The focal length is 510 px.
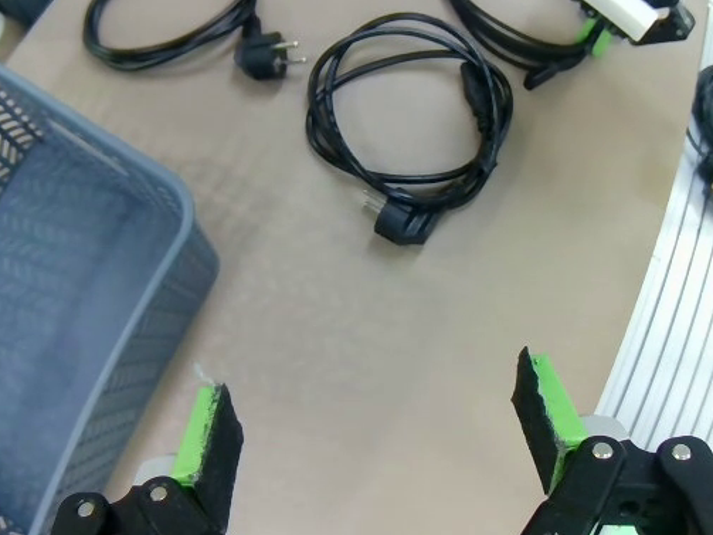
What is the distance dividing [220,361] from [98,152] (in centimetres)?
16.6

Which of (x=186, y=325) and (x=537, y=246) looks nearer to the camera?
(x=186, y=325)

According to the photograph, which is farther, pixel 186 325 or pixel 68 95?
pixel 68 95

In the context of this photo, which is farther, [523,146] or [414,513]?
[523,146]

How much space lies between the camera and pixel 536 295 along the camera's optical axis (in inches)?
14.76

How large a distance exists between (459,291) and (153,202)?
22.8cm

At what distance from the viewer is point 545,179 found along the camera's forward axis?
0.390m

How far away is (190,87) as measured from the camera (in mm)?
385

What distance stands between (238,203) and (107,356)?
15.2 cm

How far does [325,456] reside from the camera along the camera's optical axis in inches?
13.71

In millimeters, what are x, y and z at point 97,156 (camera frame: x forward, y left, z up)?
(301, 170, 71)

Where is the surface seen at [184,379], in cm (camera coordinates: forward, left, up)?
(35.1, 12.4, -8.1)

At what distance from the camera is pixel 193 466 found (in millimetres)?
103

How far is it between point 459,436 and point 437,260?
13.1 centimetres

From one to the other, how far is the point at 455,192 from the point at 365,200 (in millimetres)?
67

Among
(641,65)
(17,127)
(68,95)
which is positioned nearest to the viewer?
(17,127)

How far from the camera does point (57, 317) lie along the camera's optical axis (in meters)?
0.350

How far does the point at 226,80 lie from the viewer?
1.271 ft

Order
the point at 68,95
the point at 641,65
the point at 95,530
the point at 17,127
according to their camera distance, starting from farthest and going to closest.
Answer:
the point at 641,65
the point at 68,95
the point at 17,127
the point at 95,530

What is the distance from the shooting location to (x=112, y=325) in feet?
1.155

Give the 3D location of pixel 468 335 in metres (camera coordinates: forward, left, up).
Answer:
(0.367, -0.081, -0.050)

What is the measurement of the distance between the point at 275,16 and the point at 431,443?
365 millimetres

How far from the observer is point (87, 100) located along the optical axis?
0.379 metres
